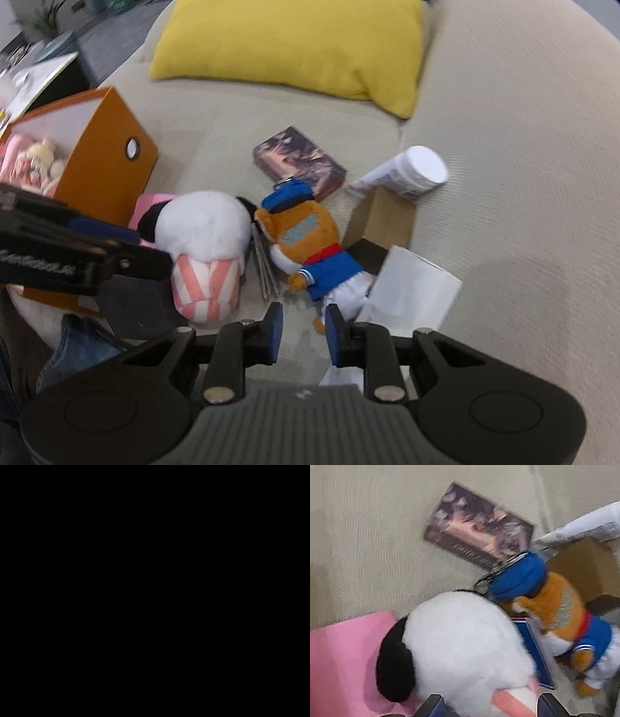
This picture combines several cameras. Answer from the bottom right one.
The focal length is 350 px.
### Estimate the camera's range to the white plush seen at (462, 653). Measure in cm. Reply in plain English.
From the viewpoint of this photo, the white plush seen at (462, 653) is 17.7 cm away.

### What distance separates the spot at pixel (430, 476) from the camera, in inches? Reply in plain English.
Looking through the camera, the spot at pixel (430, 476) is about 13.1 in away.

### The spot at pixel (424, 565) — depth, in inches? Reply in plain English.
The spot at pixel (424, 565) lies at roughly 11.2 in from the camera.

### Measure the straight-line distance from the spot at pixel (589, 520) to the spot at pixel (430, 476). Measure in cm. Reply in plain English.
The distance of the spot at pixel (589, 520) from the spot at pixel (430, 476) is about 15.8 cm.

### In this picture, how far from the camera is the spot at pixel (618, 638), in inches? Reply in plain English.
Relative to the camera, the spot at pixel (618, 638) sits at a depth of 10.3 in.

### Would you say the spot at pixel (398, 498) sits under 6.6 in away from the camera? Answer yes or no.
No

